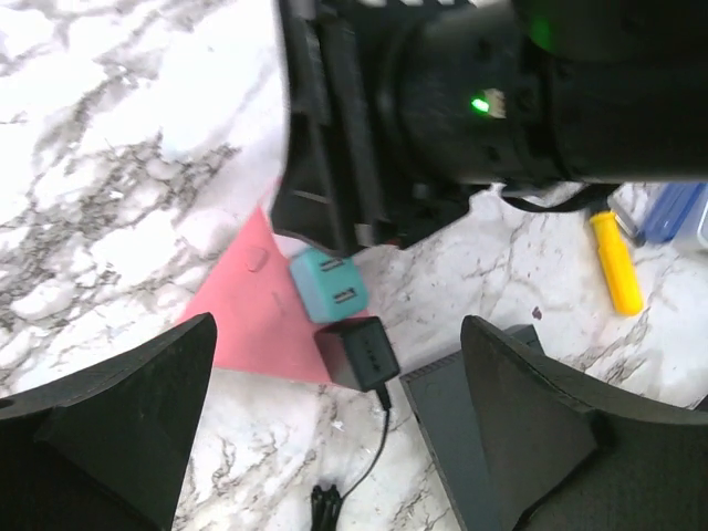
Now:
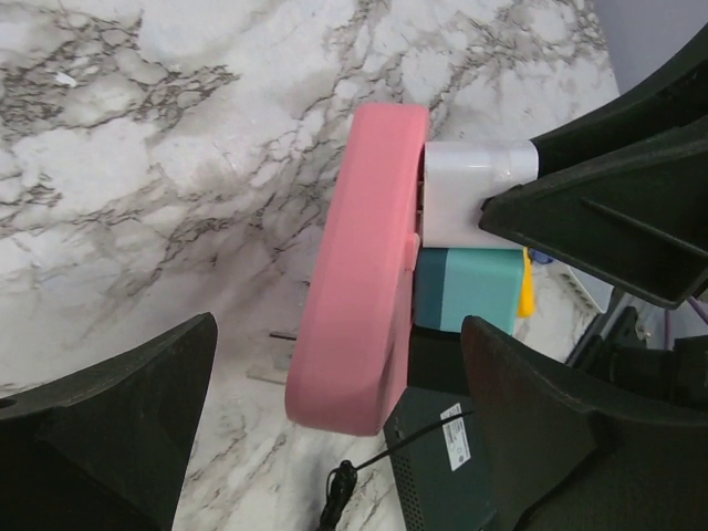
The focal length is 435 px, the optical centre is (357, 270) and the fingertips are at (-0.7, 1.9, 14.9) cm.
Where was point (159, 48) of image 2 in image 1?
[176, 149]
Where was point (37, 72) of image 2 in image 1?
[99, 196]
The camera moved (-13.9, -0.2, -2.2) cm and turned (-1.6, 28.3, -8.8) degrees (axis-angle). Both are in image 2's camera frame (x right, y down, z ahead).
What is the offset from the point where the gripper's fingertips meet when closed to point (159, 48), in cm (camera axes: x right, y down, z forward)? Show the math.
Match in image 1: (176, 149)
Lens distortion: small
Without the rotation = (176, 149) rotated by (1.6, -28.3, 8.8) degrees = (-143, 18)
Disparity in x = -143 − 159 = -302 px
Pixels from centre = -143 − 357 = -500 px
Depth = (focal length × move right − pixels from centre × move ahead) ÷ disparity = (435 × (-13.9) − (-500) × (-2.2)) ÷ (-302) = (-6046.5 − 1100) ÷ (-302) = -7146.5 ÷ (-302) = 23.7 cm
Right of the camera ≈ -10.9 cm
Down from the camera ≈ -12.3 cm
From the fingertips = (right, down, depth) − fingertips = (-10.9, -12.3, 23.7) − (-0.7, 1.9, 14.9) = (-10.2, -14.2, 8.8) cm
Would the fingertips close on that exact spot? no
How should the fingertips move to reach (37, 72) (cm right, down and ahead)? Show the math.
Match in image 1: (99, 196)
Lens distortion: small
Without the rotation = (99, 196) rotated by (1.6, -28.3, 8.8) degrees = (-338, 42)
Disparity in x = -338 − 37 = -375 px
Pixels from centre = -338 − 357 = -695 px
Depth = (focal length × move right − pixels from centre × move ahead) ÷ disparity = (435 × (-13.9) − (-695) × (-2.2)) ÷ (-375) = (-6046.5 − 1529) ÷ (-375) = -7575.5 ÷ (-375) = 20.2 cm
Right of the camera ≈ -15.1 cm
Down from the camera ≈ -9.3 cm
From the fingertips = (right, down, depth) − fingertips = (-15.1, -9.3, 20.2) − (-0.7, 1.9, 14.9) = (-14.4, -11.2, 5.3) cm
Would the fingertips close on that exact spot? no
